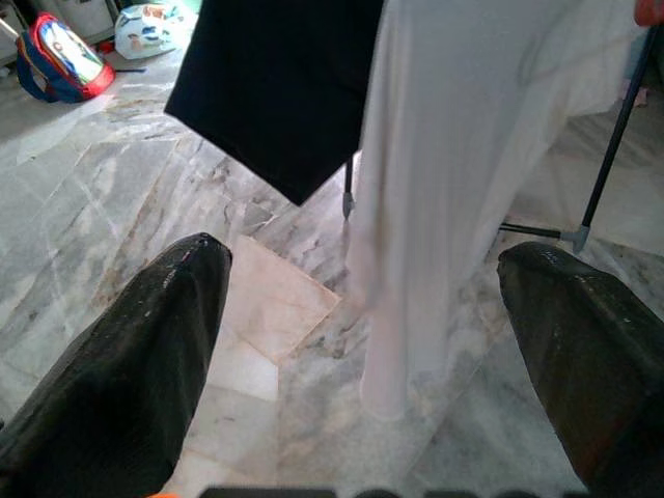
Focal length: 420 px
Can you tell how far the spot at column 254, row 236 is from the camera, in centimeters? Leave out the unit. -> 106.5
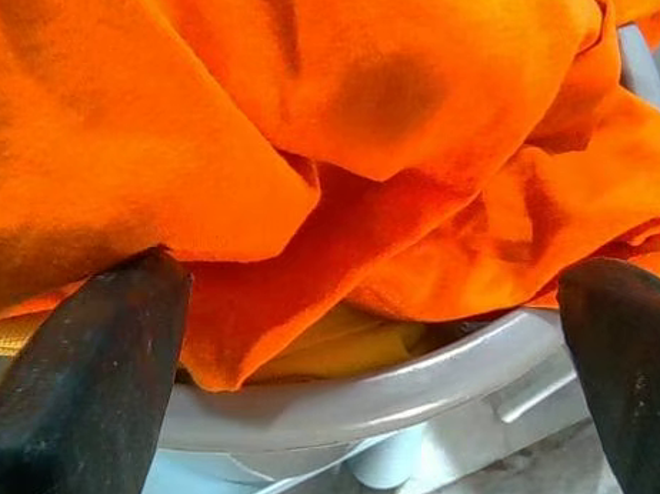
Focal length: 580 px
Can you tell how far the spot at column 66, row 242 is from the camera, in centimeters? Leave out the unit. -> 8.6
